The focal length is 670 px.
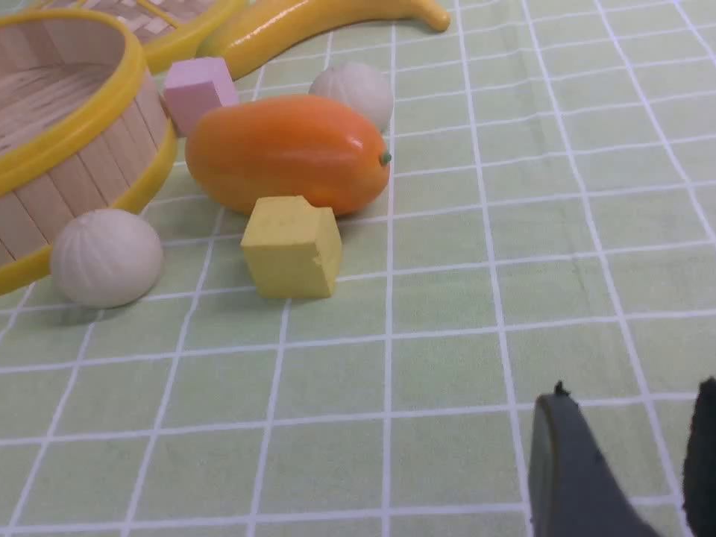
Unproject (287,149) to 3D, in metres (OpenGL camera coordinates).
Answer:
(-0.033, 0.056, -0.321)

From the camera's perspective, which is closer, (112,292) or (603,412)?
(603,412)

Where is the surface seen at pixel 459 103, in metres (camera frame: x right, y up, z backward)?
(0.060, 0.097, -0.399)

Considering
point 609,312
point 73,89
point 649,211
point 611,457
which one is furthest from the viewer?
point 73,89

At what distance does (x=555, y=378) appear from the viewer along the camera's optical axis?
25.0cm

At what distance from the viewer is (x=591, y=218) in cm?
30.5

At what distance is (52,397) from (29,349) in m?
0.040

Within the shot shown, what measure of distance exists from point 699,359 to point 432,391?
0.096 meters

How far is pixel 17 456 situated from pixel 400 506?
0.164 m

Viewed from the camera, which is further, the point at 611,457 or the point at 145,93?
the point at 145,93

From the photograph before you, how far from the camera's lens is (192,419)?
27.5cm

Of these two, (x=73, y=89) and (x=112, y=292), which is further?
(x=73, y=89)

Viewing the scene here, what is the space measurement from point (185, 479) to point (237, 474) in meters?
0.021

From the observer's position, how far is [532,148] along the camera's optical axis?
352 millimetres

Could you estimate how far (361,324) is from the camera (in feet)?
0.956

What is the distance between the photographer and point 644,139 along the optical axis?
33.7cm

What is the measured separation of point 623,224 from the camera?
11.76 inches

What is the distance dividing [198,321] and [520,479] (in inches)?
6.47

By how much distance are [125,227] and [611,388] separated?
0.229 m

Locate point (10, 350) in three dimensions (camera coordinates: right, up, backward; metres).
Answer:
(-0.168, -0.040, -0.330)

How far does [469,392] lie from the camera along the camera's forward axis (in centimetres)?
25.4

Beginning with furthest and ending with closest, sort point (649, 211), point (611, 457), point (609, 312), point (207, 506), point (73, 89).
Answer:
point (73, 89)
point (649, 211)
point (609, 312)
point (207, 506)
point (611, 457)

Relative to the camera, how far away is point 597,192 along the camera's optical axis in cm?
31.7
